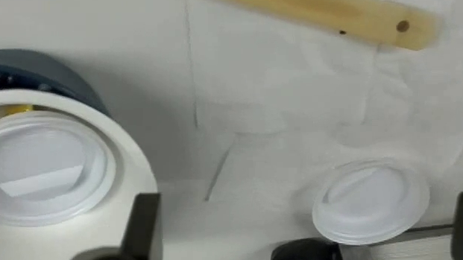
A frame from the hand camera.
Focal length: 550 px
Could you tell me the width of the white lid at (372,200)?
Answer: 9.7 centimeters
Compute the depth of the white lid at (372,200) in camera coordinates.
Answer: 45.5 centimeters
